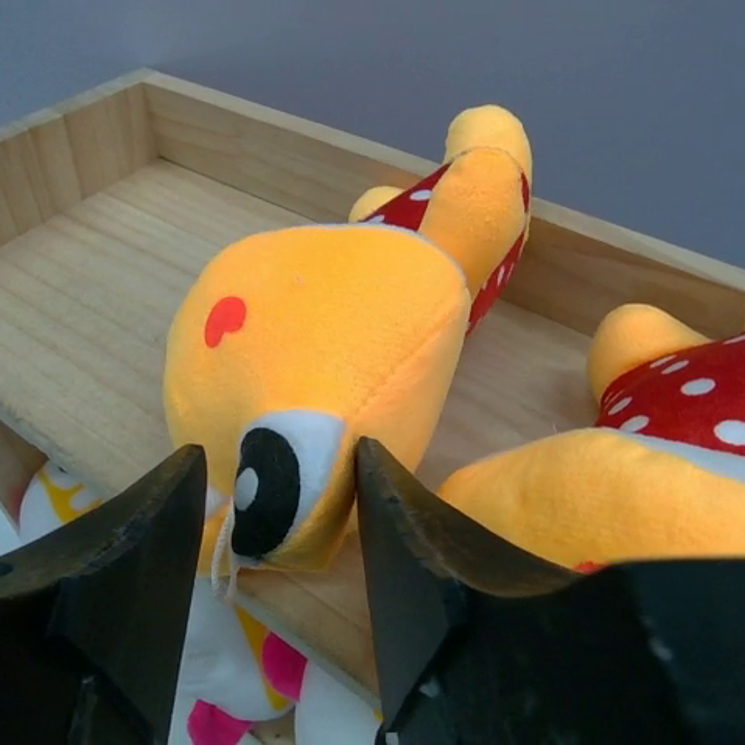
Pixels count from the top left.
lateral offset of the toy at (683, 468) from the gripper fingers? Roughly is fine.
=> right 8cm
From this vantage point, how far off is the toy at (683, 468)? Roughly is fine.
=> 11cm
